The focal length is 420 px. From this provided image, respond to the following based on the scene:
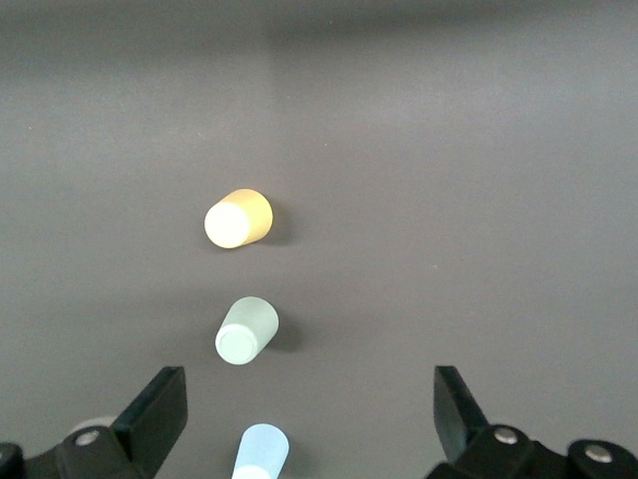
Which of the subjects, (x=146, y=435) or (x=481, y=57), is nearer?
(x=146, y=435)

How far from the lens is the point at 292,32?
54.8 centimetres

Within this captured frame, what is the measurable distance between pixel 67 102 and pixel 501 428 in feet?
2.209

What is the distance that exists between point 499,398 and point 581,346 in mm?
140

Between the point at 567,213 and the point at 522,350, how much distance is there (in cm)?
20.5

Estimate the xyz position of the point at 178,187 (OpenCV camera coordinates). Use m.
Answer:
(-0.199, -0.074, 0.603)

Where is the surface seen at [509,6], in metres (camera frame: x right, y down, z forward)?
(0.241, -0.295, 0.518)

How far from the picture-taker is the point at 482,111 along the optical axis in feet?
1.792

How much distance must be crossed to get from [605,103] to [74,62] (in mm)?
712

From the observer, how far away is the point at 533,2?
51.5 centimetres

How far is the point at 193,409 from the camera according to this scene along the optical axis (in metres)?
0.672

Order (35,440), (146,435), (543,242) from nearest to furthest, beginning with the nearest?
1. (146,435)
2. (543,242)
3. (35,440)

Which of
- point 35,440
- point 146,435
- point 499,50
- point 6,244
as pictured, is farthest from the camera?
point 35,440

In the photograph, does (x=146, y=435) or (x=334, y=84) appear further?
(x=334, y=84)

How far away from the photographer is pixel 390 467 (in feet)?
2.171

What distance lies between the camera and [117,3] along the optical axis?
56.0 centimetres

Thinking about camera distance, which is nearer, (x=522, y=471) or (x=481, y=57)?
(x=522, y=471)

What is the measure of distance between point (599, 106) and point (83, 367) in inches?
32.94

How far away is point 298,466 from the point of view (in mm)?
676

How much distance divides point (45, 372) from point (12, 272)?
16.6 centimetres

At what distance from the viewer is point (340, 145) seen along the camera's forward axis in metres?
0.571

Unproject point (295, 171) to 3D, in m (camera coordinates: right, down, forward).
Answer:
(-0.032, -0.094, 0.583)

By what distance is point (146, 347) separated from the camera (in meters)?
0.657
